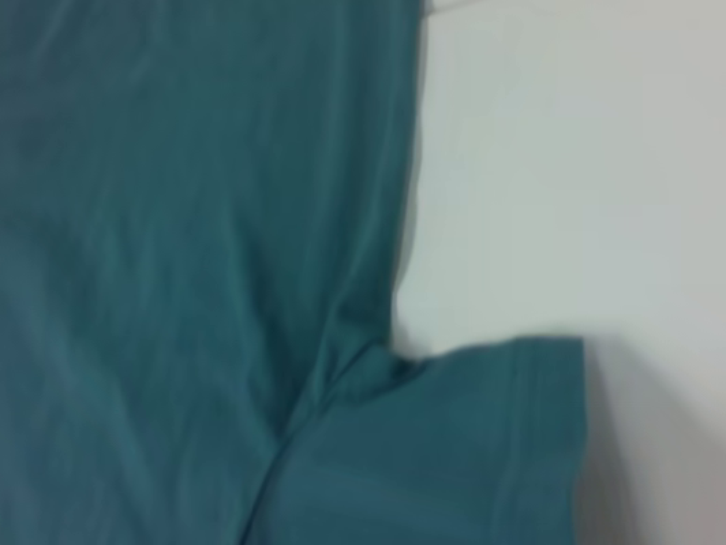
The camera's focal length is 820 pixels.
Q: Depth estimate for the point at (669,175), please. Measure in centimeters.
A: 26.8 cm
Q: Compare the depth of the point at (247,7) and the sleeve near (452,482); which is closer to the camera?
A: The sleeve near (452,482)
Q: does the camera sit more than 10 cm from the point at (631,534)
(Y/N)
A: Y
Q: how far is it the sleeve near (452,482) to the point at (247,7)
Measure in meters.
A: 0.266 m
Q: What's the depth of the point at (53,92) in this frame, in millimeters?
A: 457 mm
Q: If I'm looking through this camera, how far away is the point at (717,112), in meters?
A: 0.270 m
